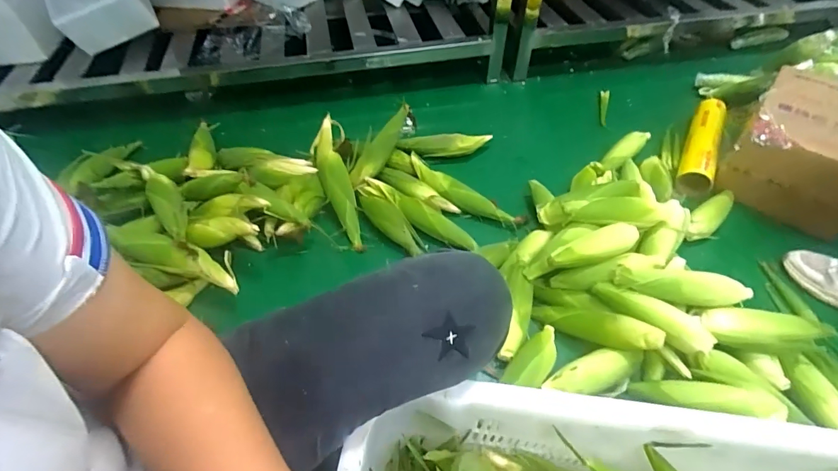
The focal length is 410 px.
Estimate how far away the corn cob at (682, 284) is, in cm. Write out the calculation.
Edge pixels: (613, 278), (753, 293)
True span ≈ 28.0 cm
Span in pixels = √((753 - 613)² + (293 - 278)²) = 141 px
Distance from the camera = focal length · true span / span in pixels = 410 · 28.0 / 141 = 81.4 cm
